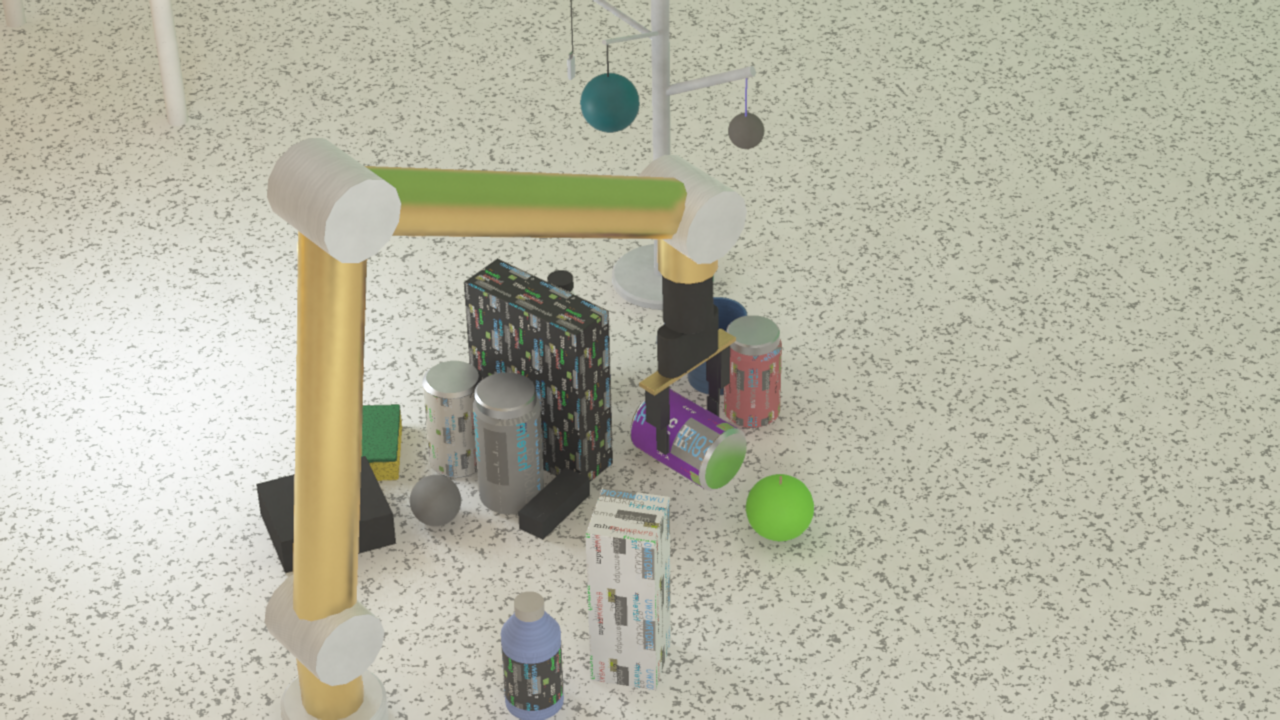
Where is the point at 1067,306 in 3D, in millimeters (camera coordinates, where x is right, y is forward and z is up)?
(521, 3094, 65)

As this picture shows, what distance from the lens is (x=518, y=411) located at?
2717 mm

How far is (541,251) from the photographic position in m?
3.20

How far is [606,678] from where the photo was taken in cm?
259.7

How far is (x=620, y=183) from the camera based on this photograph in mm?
2448

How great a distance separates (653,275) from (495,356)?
376 mm

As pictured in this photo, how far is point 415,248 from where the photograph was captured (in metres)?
3.21

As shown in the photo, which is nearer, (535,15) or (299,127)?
(299,127)

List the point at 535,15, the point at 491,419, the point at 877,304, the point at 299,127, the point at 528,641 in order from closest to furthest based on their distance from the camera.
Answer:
the point at 528,641 → the point at 491,419 → the point at 877,304 → the point at 299,127 → the point at 535,15

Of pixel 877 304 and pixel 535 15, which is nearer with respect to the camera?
pixel 877 304

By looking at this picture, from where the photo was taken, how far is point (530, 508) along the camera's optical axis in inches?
109.35

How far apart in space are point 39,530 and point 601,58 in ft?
3.78

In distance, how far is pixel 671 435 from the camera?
270.3 cm

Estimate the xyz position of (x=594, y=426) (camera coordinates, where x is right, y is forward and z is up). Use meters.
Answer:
(-0.050, 2.809, -0.074)

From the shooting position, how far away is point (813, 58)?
3555mm

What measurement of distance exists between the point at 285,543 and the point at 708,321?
0.52 meters

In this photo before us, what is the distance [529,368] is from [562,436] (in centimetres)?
8.7
